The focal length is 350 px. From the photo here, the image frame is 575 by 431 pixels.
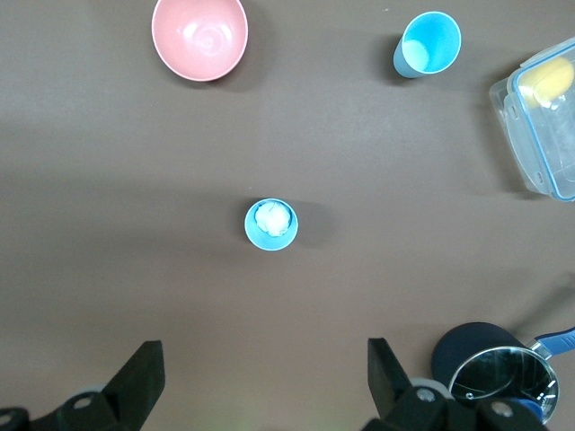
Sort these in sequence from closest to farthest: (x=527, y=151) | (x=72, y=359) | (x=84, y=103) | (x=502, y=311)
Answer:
(x=527, y=151), (x=84, y=103), (x=502, y=311), (x=72, y=359)

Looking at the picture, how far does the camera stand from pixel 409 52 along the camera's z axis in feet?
1.705

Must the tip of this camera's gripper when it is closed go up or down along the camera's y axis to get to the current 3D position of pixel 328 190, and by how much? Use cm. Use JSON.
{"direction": "up", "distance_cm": 10.2}

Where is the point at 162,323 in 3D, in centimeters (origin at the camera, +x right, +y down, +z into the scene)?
(-22.9, 19.2, 62.1)

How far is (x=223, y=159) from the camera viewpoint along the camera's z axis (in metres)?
0.563

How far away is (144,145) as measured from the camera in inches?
22.10

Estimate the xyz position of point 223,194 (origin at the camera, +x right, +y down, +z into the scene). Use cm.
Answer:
(-11.0, -3.7, 57.4)

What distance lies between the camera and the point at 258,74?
1.758ft

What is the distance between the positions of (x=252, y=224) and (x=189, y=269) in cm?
14.5

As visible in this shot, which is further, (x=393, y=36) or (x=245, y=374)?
(x=245, y=374)

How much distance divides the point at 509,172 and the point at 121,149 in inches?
24.75

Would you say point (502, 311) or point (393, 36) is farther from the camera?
point (502, 311)

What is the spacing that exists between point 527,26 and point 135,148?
63.1 cm

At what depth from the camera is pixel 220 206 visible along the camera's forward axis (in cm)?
57.8

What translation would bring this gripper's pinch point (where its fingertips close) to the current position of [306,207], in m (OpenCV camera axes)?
(0.039, -0.075, 0.411)

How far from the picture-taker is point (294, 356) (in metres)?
0.627

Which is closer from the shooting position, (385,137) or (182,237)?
(385,137)

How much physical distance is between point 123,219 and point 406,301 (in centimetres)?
50.4

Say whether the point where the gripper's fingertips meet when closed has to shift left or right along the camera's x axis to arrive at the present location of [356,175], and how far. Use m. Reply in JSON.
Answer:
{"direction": "right", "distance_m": 0.118}

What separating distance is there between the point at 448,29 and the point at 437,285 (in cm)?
39.6

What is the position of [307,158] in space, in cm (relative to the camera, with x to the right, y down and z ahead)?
(2.9, -9.4, 55.9)

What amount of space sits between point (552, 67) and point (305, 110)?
34.2 centimetres

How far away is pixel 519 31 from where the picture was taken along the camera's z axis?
51.4 centimetres

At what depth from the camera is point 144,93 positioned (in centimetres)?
54.6

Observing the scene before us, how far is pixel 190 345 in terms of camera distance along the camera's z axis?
0.628 m

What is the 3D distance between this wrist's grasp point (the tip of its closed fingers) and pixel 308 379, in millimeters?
531

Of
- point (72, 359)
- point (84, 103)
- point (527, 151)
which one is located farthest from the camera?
point (72, 359)
